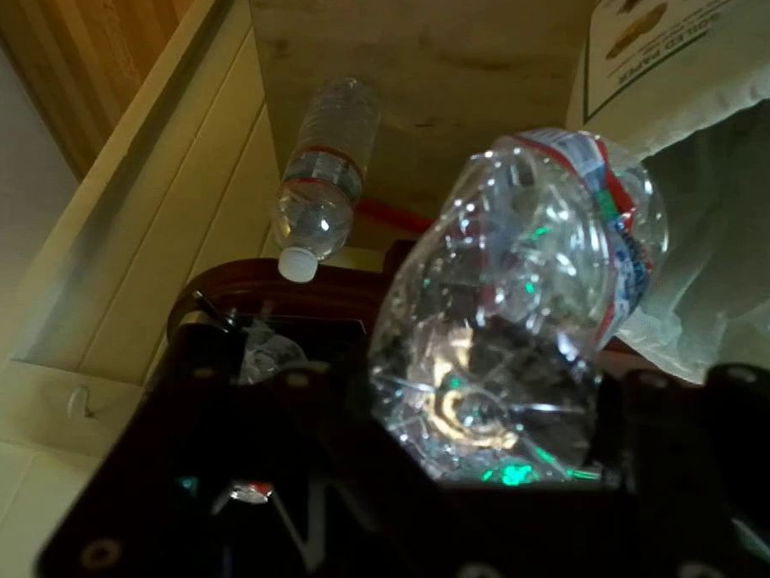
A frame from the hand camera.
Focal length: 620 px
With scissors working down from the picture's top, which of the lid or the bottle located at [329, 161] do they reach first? the bottle
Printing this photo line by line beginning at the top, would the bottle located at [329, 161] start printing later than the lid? no
